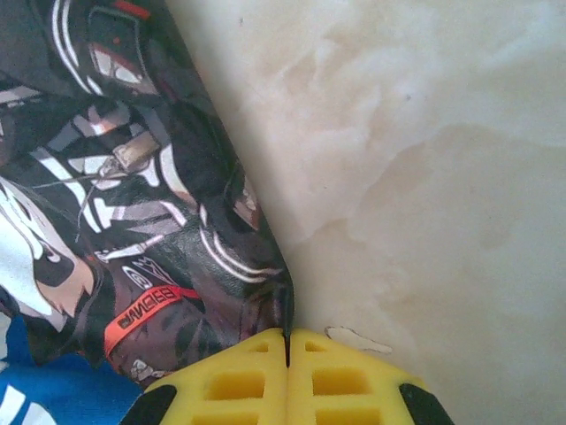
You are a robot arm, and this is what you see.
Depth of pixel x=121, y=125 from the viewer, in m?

Approximately 0.096 meters.

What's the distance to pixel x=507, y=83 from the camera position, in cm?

Approximately 6.6 centimeters.

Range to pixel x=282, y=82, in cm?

Approximately 8.9 centimeters.

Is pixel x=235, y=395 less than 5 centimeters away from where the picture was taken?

No.

